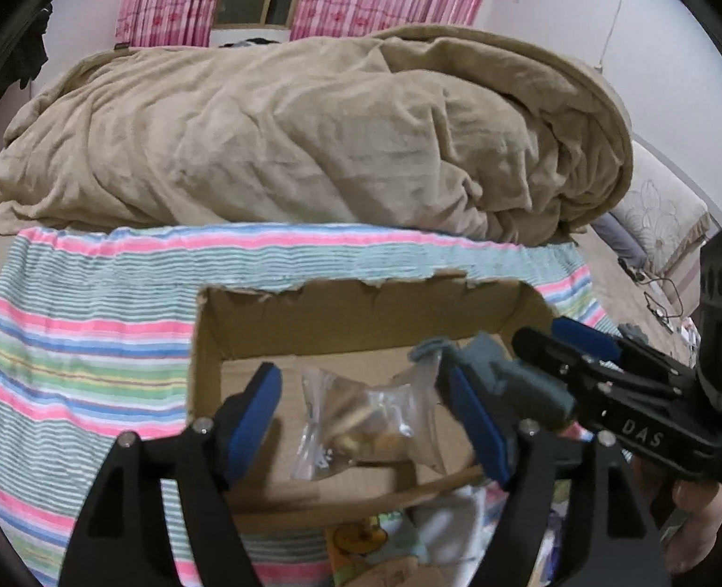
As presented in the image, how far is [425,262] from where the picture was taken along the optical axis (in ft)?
0.965

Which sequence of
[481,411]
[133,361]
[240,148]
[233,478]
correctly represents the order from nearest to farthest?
[233,478]
[481,411]
[133,361]
[240,148]

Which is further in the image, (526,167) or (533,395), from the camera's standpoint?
(526,167)

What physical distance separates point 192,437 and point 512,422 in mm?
99

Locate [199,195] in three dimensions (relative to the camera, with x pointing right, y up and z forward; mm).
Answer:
(-172, 105, 259)

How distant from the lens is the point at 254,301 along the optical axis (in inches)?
6.33

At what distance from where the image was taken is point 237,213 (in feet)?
0.910

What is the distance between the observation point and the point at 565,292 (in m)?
0.354

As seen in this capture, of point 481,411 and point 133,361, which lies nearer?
point 481,411

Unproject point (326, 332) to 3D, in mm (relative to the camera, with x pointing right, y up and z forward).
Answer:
(-23, -26, 192)

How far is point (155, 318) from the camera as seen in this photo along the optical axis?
0.611ft

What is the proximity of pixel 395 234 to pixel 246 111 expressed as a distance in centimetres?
22.1

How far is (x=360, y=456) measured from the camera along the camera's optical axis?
13.9 centimetres

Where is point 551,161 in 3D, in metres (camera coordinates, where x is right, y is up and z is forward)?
(0.282, 0.198, 0.326)

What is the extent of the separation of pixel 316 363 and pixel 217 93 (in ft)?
1.178

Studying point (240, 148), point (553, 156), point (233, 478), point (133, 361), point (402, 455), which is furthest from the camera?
point (553, 156)

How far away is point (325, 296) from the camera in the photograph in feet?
0.574

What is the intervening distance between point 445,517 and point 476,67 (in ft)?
1.615

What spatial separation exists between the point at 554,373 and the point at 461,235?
0.259 metres

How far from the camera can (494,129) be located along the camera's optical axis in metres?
0.291

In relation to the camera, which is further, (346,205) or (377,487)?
(346,205)

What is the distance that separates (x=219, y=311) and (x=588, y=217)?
0.704 metres

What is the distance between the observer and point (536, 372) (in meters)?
0.147
